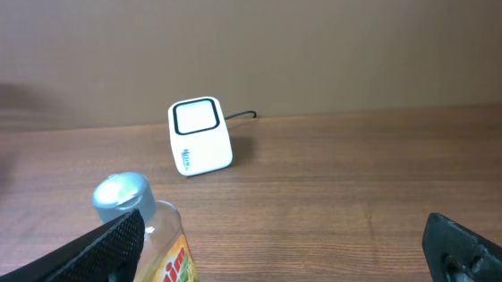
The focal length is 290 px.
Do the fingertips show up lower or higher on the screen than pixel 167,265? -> higher
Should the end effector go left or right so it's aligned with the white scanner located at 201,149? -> left
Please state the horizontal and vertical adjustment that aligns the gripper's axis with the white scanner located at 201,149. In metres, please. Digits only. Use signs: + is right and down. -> -0.129, 0.156
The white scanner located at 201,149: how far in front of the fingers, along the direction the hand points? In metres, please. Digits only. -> 0.318
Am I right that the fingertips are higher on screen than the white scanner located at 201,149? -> no
